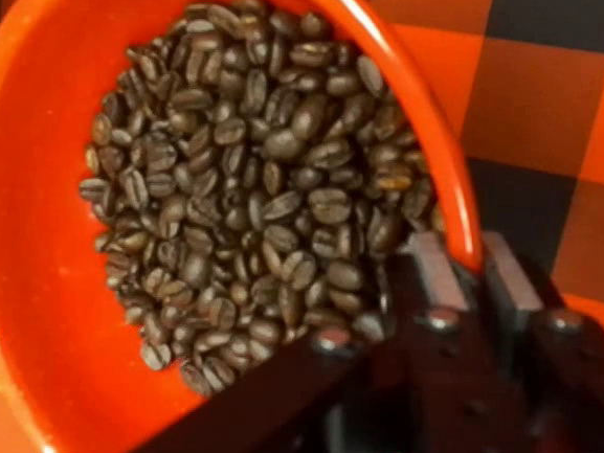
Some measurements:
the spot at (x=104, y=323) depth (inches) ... 9.8
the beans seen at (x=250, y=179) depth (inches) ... 8.4
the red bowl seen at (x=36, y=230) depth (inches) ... 9.5
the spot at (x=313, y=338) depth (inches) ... 4.8
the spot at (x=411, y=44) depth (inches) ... 10.6
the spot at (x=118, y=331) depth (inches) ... 9.8
